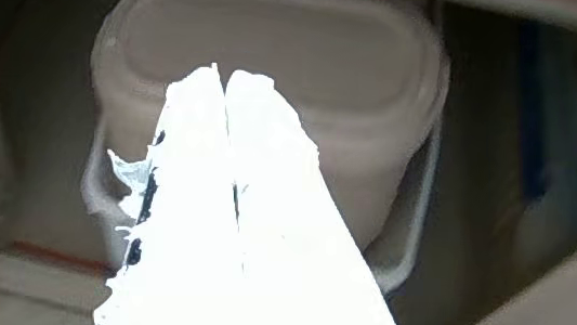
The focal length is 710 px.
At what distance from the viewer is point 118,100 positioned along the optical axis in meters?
0.47

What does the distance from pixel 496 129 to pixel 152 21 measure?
0.39 metres

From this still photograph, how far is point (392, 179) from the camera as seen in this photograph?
0.49 m

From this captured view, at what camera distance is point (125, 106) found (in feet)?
1.55

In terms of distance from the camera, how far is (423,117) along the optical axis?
0.47 metres

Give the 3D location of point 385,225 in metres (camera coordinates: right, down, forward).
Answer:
(0.071, 0.048, 0.562)

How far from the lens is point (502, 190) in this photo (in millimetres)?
677

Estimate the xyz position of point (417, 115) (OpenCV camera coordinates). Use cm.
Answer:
(7.9, -3.0, 46.7)

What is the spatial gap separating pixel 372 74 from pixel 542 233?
21.2 cm

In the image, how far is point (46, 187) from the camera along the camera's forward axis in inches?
29.32

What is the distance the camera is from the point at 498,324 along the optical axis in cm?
51.0

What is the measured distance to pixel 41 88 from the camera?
0.81 meters

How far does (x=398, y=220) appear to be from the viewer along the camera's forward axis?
565 mm

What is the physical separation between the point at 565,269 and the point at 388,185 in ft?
0.40

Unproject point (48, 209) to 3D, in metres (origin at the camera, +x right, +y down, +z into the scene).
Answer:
(-0.258, 0.051, 0.730)
